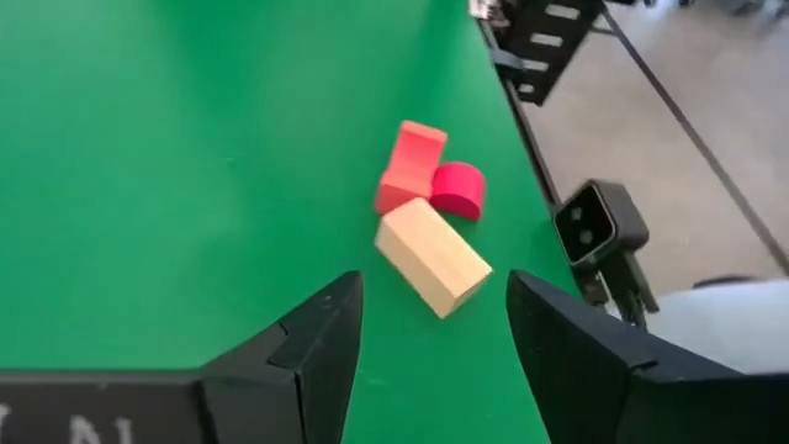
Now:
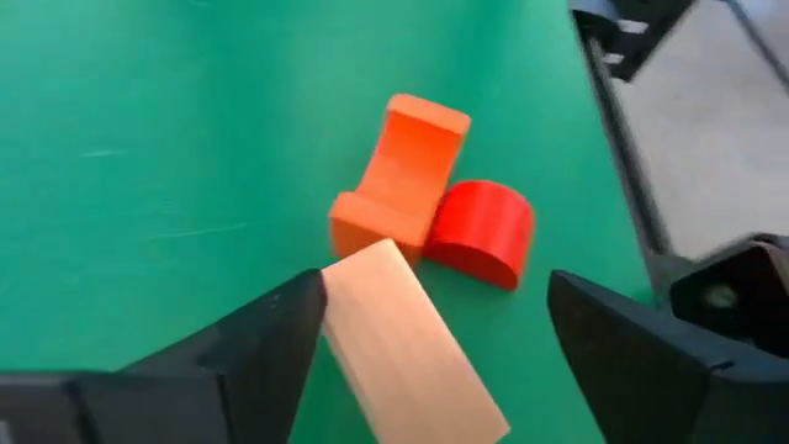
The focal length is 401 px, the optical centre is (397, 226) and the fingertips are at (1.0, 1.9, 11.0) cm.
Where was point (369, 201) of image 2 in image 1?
[398, 175]
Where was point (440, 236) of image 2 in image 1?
[438, 190]
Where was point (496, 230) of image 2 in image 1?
[467, 187]
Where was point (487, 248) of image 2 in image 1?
[464, 195]
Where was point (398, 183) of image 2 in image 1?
[411, 166]
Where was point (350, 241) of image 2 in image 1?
[391, 194]
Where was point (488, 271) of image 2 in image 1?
[465, 209]
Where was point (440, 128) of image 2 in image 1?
[431, 139]
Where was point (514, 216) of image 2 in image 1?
[474, 180]
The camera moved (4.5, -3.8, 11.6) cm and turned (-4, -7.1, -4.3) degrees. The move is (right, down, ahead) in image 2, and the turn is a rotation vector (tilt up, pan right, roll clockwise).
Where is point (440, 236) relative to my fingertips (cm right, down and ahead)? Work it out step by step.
Same point in image 1: (438, 190)
Lens distortion: small
Corrected for the turn = (438, 190) rotated by (4, 7.1, 4.3) degrees = (493, 166)
Shift in y = 166 - 236 = -70 px
Pixels from centre = 166 - 226 = -60 px
Depth = (focal length * move down - pixels from centre * move ahead) / shift = (401 * (-3.8) - (-60) * 11.6) / (-70) = (-1523.8 - (-696)) / (-70) = -827.8 / (-70) = 11.8 cm
Right of the camera = (x - centre x) * depth / focal length = (440 - 397) * 11.8 / 401 = 1.3 cm
Down from the camera = (y - centre y) * depth / focal length = (236 - 226) * 11.8 / 401 = 0.3 cm
Offset = (right, down, depth) - fingertips = (1.3, 0.3, 11.8) - (1.0, 1.9, 11.0) = (0.3, -1.6, 0.8) cm
Between the fingers? maybe
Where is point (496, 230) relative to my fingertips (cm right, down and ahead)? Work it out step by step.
Same point in image 1: (467, 187)
Lens distortion: small
Corrected for the turn = (467, 187) rotated by (4, 7.1, 4.3) degrees = (524, 164)
Shift in y = 164 - 230 = -66 px
Pixels from centre = 164 - 226 = -62 px
Depth = (focal length * move down - pixels from centre * move ahead) / shift = (401 * (-3.8) - (-62) * 11.6) / (-66) = (-1523.8 - (-719.2)) / (-66) = -804.6 / (-66) = 12.2 cm
Right of the camera = (x - centre x) * depth / focal length = (496 - 397) * 12.2 / 401 = 3.0 cm
Down from the camera = (y - centre y) * depth / focal length = (230 - 226) * 12.2 / 401 = 0.1 cm
Offset = (right, down, depth) - fingertips = (3.0, 0.1, 12.2) - (1.0, 1.9, 11.0) = (2.0, -1.8, 1.2) cm
Between the fingers? no
